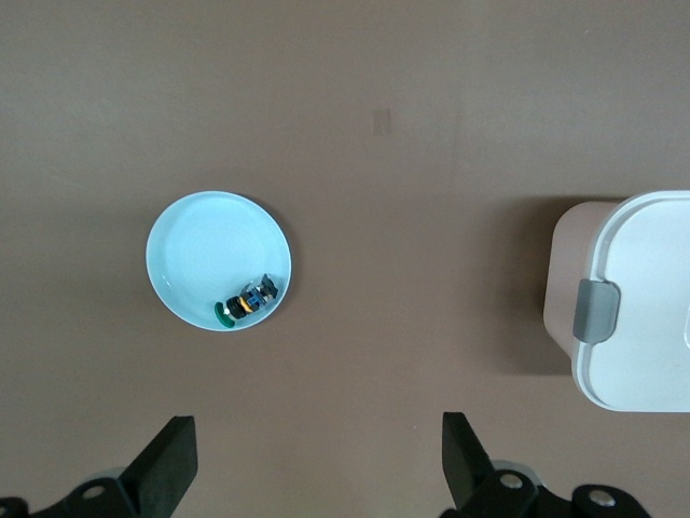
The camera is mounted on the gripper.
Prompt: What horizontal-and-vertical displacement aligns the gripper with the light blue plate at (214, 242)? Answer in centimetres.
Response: left by 16.6, up by 5.6

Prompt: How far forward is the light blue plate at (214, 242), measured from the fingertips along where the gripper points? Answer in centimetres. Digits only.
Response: 38.6

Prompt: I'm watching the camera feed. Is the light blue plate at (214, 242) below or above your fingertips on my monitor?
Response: above

